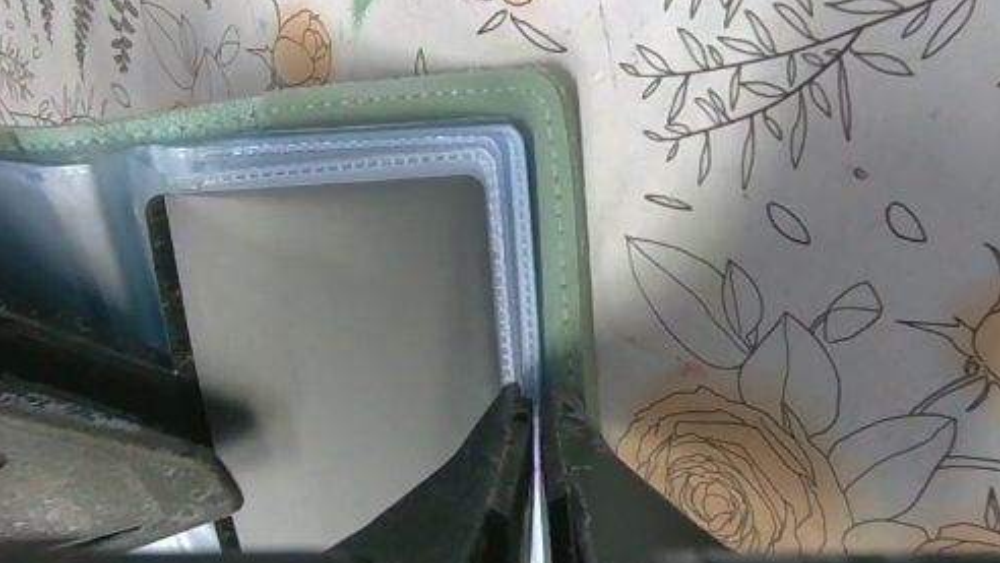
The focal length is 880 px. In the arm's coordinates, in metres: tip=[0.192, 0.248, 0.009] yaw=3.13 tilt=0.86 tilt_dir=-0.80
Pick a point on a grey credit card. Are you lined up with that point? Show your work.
Grey credit card: pixel (338, 293)
Where the gripper would land, going straight down: (559, 390)
Offset right in the image: about -0.039 m
Offset up in the image: about 0.014 m
Image right, in the arm's axes = (cos(yaw), sin(yaw)) = (cos(3.13), sin(3.13)) = (-1.000, 0.012)
Image up, in the arm's axes = (-sin(yaw), cos(yaw)) = (-0.012, -1.000)
Move = offset right * image right + offset up * image up = -0.039 * (-1.000, 0.012) + 0.014 * (-0.012, -1.000) = (0.039, -0.014) m
Target = tip + move = (0.192, 0.248) + (0.039, -0.014) = (0.231, 0.234) m
Length of the move = sqrt(0.039^2 + (-0.014)^2) = 0.041 m
Lined up (within 0.02 m)? 0.041 >= 0.02, so no
